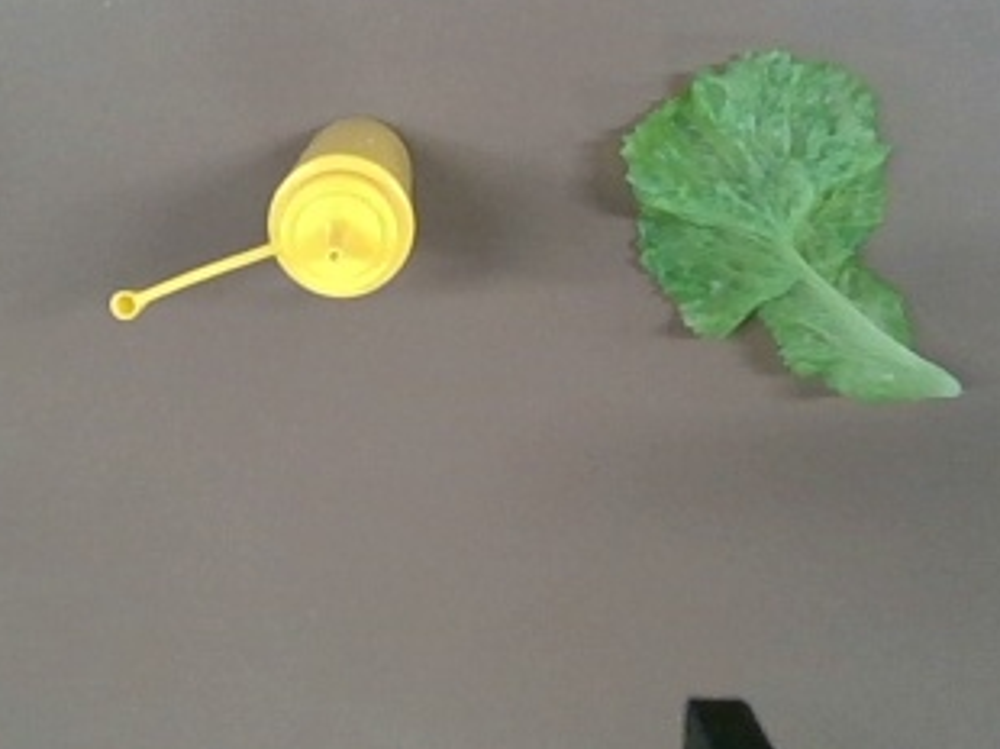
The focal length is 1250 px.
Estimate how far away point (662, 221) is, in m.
0.54
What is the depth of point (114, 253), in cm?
55.4
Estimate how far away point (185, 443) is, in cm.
57.2
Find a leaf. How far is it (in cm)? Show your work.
Pixel: (750, 169)
Edges: (724, 65), (813, 375)
Size in the image = sqrt((813 - 724)^2 + (375 - 65)^2) = 323 px
Actual size: about 13.9 cm
Distance from the camera = focal length * actual size / size in the image = 1250 * 13.9 / 323 = 53.8 cm
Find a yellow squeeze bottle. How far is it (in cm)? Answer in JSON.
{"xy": [343, 221], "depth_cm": 39.6}
